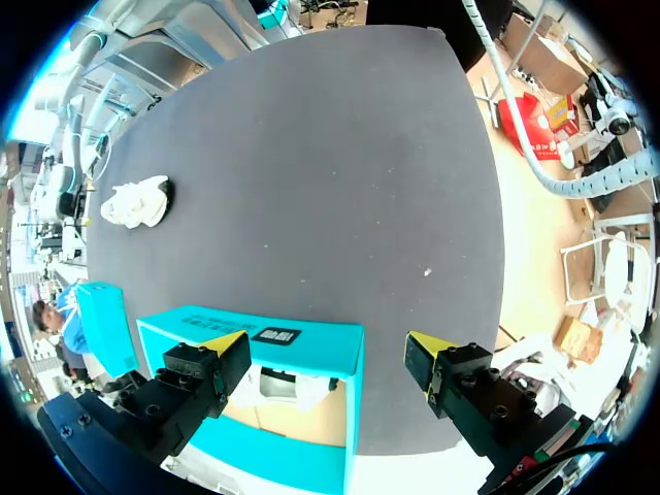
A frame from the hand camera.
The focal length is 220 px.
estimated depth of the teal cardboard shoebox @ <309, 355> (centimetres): 22.0
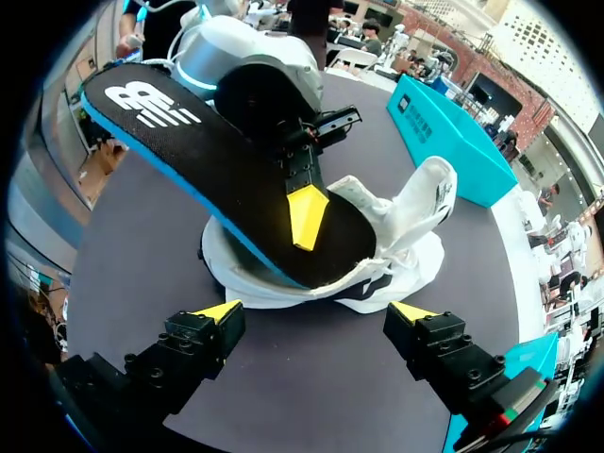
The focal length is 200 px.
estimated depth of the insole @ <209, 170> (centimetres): 8.0
